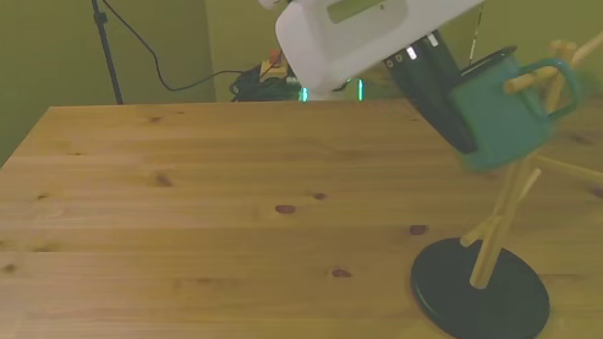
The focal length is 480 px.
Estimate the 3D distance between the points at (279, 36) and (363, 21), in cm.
6.4
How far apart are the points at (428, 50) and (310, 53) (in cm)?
11.1
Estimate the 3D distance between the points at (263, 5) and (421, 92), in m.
0.143
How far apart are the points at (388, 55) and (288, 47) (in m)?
0.084
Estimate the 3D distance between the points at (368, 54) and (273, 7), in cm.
8.7
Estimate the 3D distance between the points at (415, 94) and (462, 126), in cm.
4.4
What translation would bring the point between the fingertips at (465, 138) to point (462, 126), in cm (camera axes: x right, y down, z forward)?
-0.7, -1.0, -1.2
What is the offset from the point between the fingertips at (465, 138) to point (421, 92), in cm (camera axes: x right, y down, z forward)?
-3.9, -3.7, -0.9
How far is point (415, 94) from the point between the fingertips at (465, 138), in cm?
5.5
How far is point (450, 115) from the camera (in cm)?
37.6
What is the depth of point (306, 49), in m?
0.339
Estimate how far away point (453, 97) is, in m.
0.383
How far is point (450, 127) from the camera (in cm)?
38.2
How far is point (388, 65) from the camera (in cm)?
38.4
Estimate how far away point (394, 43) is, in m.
0.371
